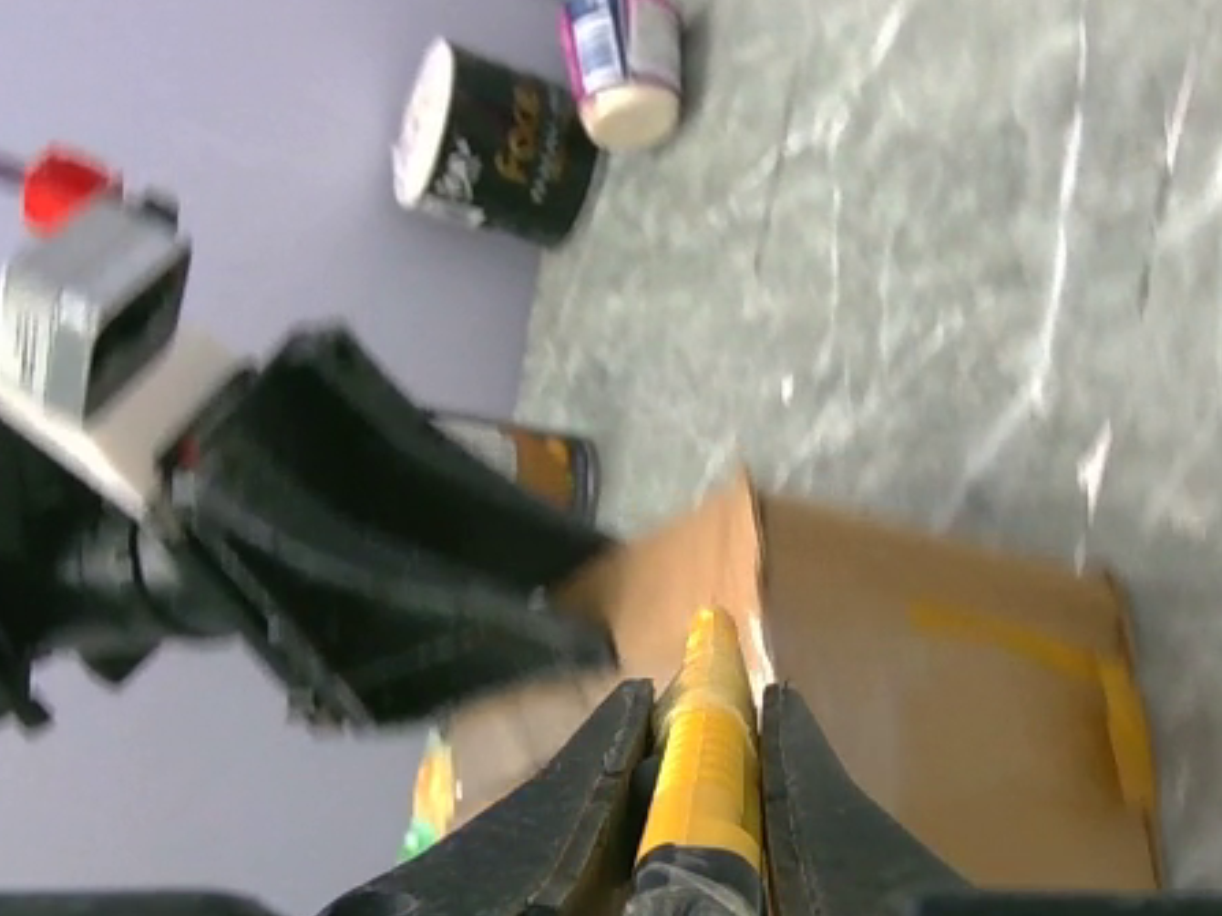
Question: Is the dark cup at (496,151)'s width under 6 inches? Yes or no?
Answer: yes

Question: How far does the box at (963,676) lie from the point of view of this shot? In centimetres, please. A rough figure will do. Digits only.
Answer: 27

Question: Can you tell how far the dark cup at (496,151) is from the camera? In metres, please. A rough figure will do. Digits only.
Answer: 0.64

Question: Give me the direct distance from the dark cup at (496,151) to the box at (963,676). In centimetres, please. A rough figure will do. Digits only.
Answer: 51

